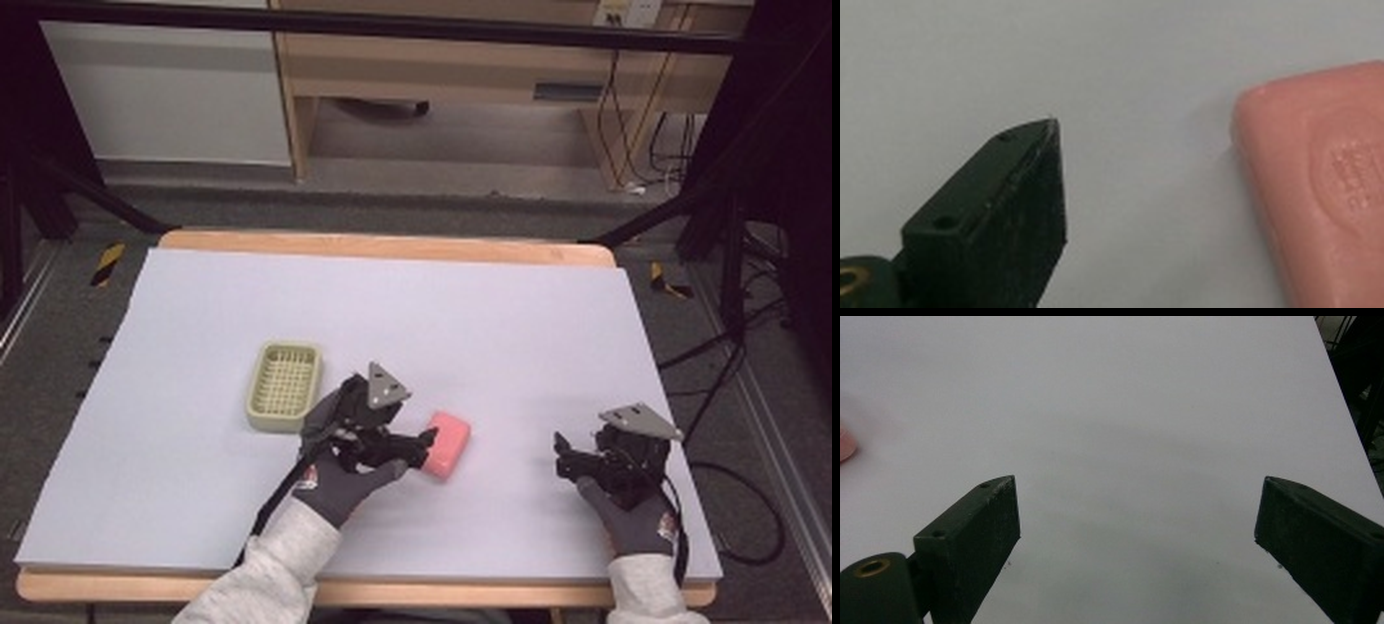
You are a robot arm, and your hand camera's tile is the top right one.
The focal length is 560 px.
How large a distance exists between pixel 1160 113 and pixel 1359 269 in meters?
0.084

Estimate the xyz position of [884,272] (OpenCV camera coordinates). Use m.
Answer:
(-0.026, 0.014, 0.071)

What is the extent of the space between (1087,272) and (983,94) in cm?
7.4

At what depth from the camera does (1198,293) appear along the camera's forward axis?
0.515 feet

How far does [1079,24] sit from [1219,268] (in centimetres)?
10.4

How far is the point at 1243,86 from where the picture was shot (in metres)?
0.189

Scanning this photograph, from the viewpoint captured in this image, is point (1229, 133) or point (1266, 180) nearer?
point (1266, 180)

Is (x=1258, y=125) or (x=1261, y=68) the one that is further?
(x=1261, y=68)

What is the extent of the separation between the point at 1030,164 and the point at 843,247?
0.114 m

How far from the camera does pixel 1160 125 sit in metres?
0.185

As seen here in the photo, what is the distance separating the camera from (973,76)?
203 millimetres

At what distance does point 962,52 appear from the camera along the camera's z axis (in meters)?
0.209

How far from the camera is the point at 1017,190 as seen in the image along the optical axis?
0.081m

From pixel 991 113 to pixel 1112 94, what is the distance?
0.041m

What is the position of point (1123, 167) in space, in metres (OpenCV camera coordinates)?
(0.004, 0.004, 0.179)

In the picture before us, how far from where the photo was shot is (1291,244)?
0.448ft

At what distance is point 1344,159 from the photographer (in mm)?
141

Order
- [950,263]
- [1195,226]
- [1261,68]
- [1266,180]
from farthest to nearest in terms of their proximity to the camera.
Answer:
[1261,68] → [1195,226] → [1266,180] → [950,263]

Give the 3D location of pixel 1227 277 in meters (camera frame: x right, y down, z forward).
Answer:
(0.033, 0.035, 0.158)

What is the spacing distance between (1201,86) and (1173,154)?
28 mm

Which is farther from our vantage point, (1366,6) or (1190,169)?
(1366,6)

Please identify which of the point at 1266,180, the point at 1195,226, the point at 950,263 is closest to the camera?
the point at 950,263

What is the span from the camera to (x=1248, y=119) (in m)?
0.154
